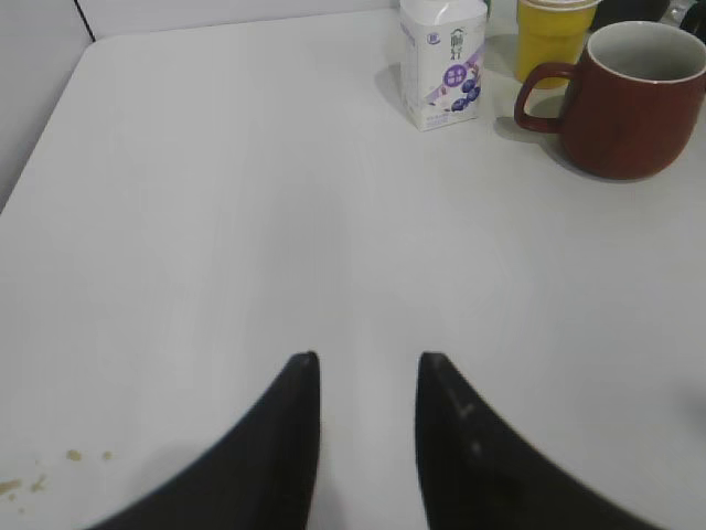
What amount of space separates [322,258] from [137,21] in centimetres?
40.7

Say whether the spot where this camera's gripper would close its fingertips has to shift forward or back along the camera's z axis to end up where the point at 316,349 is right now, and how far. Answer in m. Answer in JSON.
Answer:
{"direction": "forward", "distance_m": 0.203}

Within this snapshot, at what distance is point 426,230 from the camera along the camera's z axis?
380mm

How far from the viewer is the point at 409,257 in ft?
1.196

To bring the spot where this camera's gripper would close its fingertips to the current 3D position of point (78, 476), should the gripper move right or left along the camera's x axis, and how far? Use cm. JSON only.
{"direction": "left", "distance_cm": 14.5}

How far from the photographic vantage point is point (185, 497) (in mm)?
67

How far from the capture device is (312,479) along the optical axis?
110 millimetres

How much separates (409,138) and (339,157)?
0.061 meters

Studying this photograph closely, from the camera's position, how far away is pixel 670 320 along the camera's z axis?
12.50 inches

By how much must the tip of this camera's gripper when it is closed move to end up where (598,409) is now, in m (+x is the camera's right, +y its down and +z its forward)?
(0.126, 0.049, 0.166)

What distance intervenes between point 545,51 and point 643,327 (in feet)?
0.834

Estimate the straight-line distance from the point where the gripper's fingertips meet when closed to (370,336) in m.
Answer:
0.207

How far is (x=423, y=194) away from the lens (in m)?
0.404

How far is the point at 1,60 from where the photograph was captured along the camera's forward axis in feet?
1.525

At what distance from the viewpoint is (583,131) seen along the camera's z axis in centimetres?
37.0

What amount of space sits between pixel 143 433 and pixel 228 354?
6.1 cm

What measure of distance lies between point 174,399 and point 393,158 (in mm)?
241

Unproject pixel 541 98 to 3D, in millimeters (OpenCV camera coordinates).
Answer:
(163, -128, 474)

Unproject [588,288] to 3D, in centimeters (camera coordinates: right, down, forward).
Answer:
(14.5, 2.6, 33.7)

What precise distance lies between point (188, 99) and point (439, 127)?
9.39 inches

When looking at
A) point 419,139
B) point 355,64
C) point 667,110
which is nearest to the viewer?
point 667,110

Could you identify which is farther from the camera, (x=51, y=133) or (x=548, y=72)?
(x=51, y=133)

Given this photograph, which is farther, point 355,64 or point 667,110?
point 355,64

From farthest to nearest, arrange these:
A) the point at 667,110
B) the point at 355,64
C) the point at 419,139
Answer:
the point at 355,64 → the point at 419,139 → the point at 667,110

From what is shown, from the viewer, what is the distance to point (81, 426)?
0.302 meters

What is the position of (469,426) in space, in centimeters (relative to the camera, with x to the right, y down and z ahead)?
(1.8, 2.8, 8.6)
